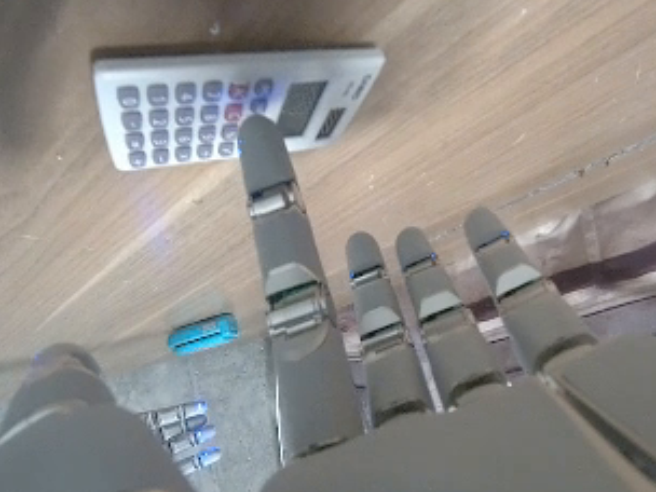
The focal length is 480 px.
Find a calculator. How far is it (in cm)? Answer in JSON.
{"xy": [175, 100], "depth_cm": 14.3}
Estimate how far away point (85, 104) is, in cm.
14.4
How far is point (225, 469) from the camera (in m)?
1.113
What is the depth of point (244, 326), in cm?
85.3
